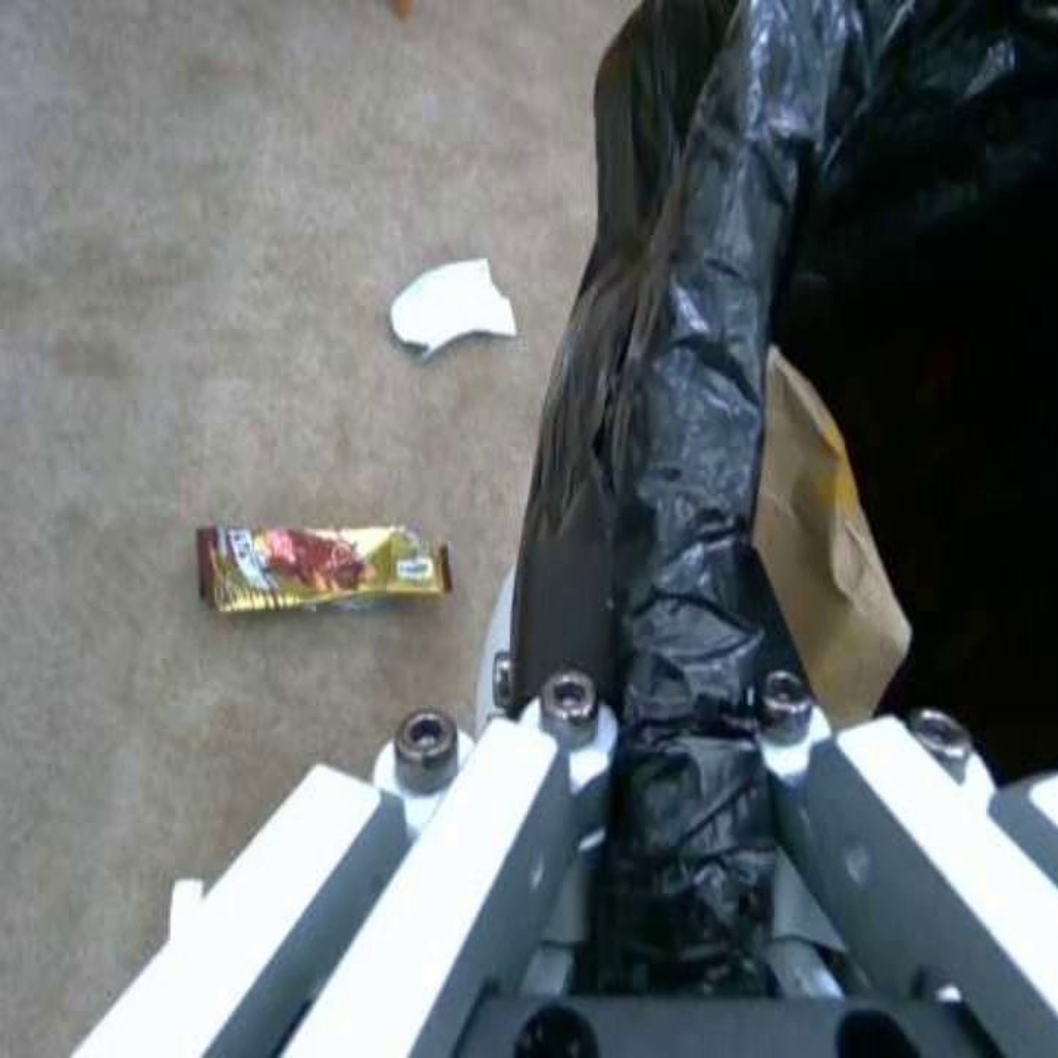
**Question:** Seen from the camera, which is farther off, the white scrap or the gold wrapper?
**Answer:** the white scrap

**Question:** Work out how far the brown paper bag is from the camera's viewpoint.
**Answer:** 0.199 m

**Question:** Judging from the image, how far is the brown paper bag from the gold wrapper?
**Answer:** 0.471 m

